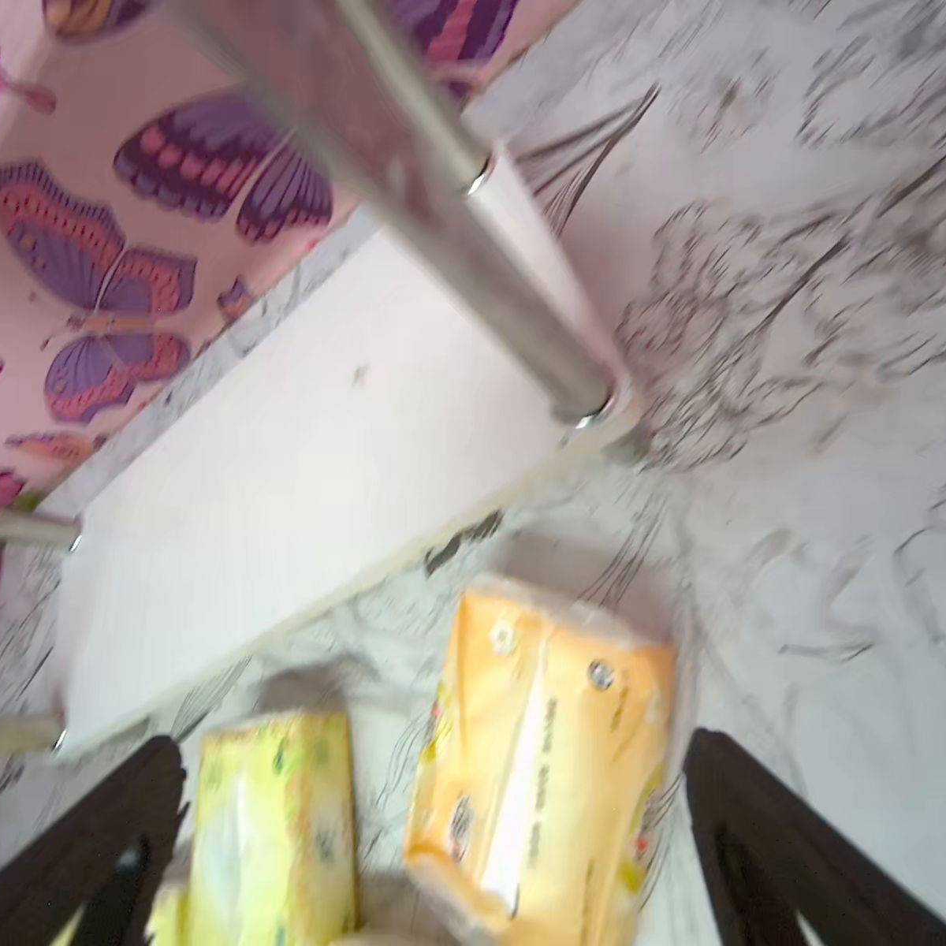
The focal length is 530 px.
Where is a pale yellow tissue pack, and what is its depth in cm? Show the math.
Pixel: (539, 773)
Endpoints: (425, 749), (657, 790)
Span in the image = √((657 − 425)² + (790 − 749)²) = 236 px
Real span ≈ 10.8 cm
Distance from the camera = focal length × real span / span in the image = 530 × 10.8 / 236 = 24.3 cm
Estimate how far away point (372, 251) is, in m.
0.34
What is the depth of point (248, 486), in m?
0.35
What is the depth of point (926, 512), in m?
0.20
